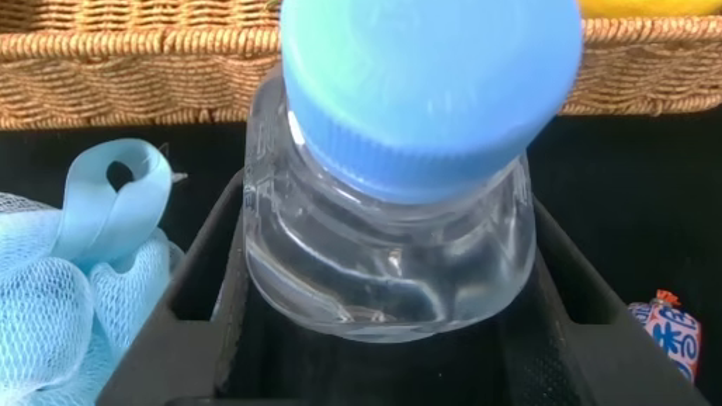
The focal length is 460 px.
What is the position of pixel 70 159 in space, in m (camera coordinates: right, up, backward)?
(-0.144, 0.022, -0.219)

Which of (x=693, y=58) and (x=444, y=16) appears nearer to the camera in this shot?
(x=444, y=16)

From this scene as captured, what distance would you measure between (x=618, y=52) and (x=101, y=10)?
0.836 feet

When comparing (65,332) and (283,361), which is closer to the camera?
(65,332)

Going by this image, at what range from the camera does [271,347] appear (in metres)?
0.195

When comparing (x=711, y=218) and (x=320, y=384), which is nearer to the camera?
(x=320, y=384)

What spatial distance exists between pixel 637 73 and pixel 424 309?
172mm

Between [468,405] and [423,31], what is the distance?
172 mm

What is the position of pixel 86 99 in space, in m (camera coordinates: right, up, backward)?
(-0.125, 0.047, -0.201)

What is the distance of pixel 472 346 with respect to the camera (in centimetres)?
19.9

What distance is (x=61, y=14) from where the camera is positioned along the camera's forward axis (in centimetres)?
23.9

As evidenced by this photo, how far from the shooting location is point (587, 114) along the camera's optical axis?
0.767 ft

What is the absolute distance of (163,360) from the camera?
80mm

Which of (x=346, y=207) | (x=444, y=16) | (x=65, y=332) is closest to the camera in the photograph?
(x=444, y=16)

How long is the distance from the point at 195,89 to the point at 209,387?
0.156 m

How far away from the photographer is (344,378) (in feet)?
0.633

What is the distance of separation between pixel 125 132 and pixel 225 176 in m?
0.058

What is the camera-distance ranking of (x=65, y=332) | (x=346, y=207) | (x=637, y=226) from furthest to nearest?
(x=637, y=226), (x=65, y=332), (x=346, y=207)

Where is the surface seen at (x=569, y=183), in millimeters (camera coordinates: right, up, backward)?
(100, 9, -223)

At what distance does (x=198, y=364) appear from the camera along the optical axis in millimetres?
80

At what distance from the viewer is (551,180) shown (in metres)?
0.223

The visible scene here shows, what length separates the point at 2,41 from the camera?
0.161 meters

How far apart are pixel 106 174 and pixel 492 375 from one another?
17.9cm
